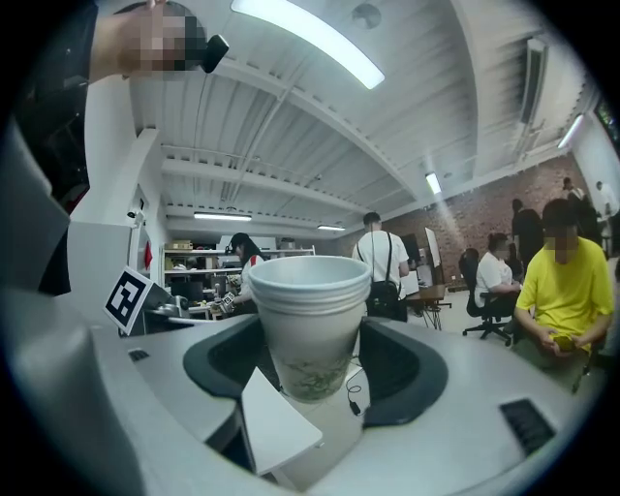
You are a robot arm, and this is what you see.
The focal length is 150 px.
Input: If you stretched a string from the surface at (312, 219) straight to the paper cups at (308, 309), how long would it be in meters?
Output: 4.89
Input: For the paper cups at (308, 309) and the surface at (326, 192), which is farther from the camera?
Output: surface at (326, 192)
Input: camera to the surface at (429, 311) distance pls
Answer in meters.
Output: 2.26
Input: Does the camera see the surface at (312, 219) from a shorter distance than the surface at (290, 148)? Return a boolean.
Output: False
